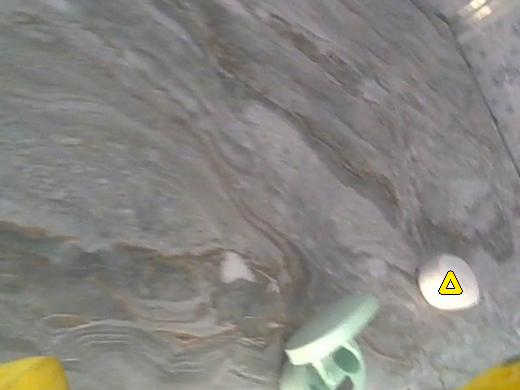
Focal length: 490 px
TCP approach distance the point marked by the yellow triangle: 0.24 metres
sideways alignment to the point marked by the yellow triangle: Right by 0.11 metres
